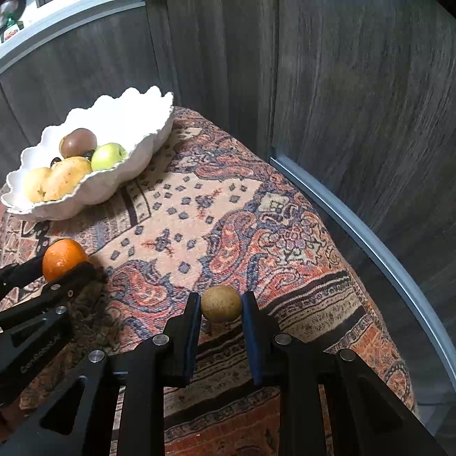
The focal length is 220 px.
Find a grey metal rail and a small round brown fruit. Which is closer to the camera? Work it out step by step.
Grey metal rail: pixel (375, 253), depth ≈ 24.0 cm
Small round brown fruit: pixel (221, 303), depth ≈ 10.7 cm
Comparison: 10.7 < 24.0
Answer: small round brown fruit
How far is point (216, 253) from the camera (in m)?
0.183
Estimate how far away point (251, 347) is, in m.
0.080
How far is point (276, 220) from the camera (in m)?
0.195
